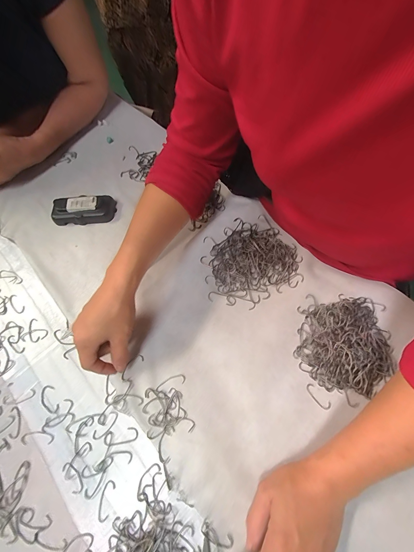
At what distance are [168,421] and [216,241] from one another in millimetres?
266

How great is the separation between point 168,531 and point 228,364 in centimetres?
18.4

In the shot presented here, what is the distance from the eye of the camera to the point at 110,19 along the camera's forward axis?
674 millimetres

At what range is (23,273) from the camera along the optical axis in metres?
0.41

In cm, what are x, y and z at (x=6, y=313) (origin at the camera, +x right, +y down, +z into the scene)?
(-30.3, 5.6, 37.6)

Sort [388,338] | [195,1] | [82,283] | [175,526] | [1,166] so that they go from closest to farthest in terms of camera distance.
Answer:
[195,1] → [175,526] → [388,338] → [82,283] → [1,166]

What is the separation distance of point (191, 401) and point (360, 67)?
1.131ft

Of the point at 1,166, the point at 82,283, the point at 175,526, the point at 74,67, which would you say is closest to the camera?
the point at 175,526

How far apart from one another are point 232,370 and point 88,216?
0.34 m

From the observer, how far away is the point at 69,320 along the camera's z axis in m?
0.37

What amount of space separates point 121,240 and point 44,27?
1.349ft

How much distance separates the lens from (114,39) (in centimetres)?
70.1

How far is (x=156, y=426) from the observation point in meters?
0.31

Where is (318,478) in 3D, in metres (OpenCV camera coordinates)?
(0.109, 0.199, 0.244)

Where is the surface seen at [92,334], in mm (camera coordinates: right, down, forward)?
(-127, 65, 278)

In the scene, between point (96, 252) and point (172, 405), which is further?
point (96, 252)

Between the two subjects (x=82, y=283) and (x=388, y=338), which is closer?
(x=388, y=338)

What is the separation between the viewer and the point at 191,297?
14.88 inches

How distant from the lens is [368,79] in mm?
140

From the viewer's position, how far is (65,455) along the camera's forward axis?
0.986 feet

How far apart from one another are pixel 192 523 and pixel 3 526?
211 mm

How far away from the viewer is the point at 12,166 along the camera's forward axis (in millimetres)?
449

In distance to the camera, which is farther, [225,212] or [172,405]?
[225,212]
